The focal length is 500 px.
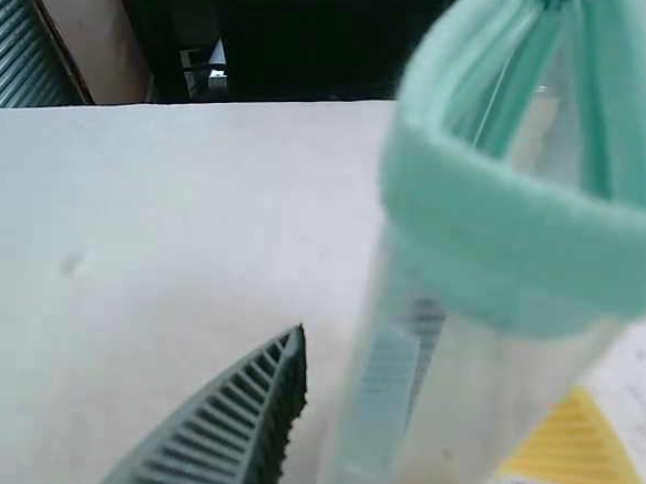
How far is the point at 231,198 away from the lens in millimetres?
366

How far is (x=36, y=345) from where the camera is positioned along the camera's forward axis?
0.276 meters

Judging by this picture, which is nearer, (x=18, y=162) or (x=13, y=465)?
(x=13, y=465)

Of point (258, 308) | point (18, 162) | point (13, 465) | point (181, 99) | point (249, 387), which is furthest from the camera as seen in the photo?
point (181, 99)

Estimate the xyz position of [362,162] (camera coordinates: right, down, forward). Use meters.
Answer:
(0.032, -0.064, 0.399)

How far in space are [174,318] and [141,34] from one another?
4.259 feet

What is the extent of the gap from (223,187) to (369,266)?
0.130m

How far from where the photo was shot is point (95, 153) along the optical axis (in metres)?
0.403

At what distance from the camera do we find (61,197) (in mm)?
365

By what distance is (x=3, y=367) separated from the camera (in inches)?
10.48

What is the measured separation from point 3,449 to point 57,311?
0.263 ft

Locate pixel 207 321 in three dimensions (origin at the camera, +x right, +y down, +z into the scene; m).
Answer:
(-0.066, 0.046, 0.287)

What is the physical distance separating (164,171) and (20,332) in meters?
0.156

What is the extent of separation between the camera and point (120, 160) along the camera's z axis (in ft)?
1.305

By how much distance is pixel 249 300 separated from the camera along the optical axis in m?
0.299

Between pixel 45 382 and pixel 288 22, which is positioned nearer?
pixel 45 382

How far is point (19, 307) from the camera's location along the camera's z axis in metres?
0.295

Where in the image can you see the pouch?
[512,256]
